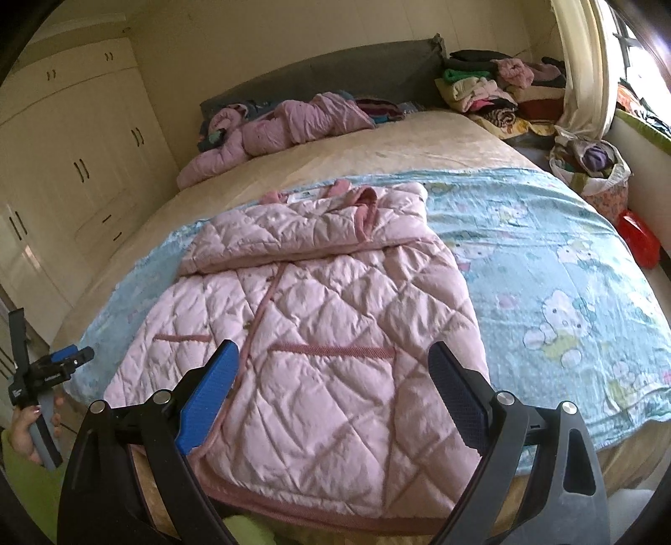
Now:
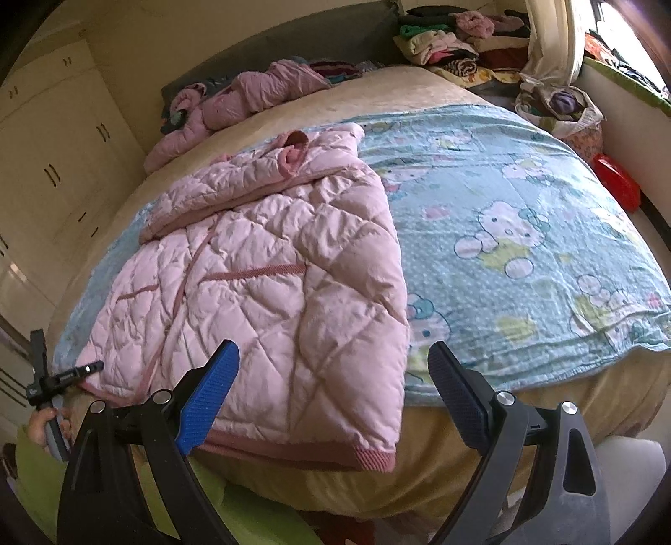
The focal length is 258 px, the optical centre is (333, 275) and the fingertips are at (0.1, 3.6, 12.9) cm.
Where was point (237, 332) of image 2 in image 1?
[327, 415]
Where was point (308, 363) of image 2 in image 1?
[405, 450]
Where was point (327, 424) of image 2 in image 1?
[432, 505]
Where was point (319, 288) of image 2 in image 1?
[411, 377]
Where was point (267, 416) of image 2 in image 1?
[364, 497]
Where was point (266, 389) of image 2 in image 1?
[366, 474]
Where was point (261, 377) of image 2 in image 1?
[359, 464]
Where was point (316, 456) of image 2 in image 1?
[412, 528]
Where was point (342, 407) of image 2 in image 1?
[447, 491]
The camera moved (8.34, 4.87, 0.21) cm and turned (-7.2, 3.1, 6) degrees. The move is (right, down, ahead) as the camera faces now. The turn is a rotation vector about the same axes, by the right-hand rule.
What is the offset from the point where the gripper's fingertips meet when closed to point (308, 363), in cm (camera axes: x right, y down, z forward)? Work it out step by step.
Same point in image 1: (405, 450)
Lens distortion: too large to triangulate
Depth by eye ~ 18.7 cm
Right of the camera ~ -1.9 cm
Down from the camera ~ 6.7 cm
Offset = (right, down, depth) - fingertips = (-1.9, 6.7, 18.7) - (0.1, 3.6, 12.9) = (-2.0, 3.1, 5.8) cm
Would closing now pinch that exact spot? no
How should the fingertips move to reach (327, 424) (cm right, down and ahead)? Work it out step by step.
Same point in image 1: (432, 505)
Lens distortion: too large to triangulate
Depth by eye ~ 14.9 cm
Right of the camera ~ -0.4 cm
Down from the camera ~ 9.8 cm
Offset = (right, down, depth) - fingertips = (-0.4, 9.8, 14.9) - (0.1, 3.6, 12.9) = (-0.5, 6.2, 2.0) cm
Would closing now pinch that exact spot? no
